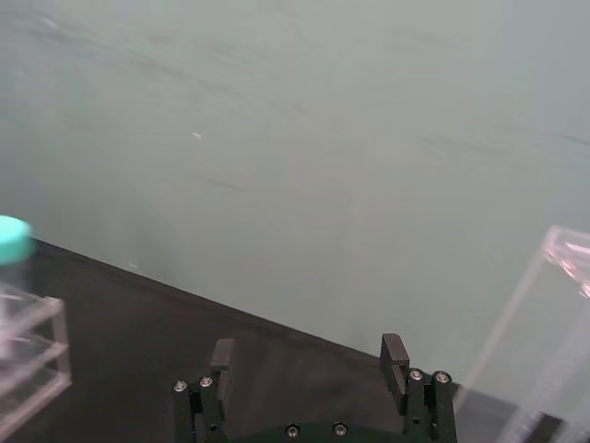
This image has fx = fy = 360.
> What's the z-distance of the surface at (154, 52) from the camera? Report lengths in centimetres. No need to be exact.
66 cm
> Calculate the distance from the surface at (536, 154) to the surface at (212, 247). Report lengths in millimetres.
626 mm
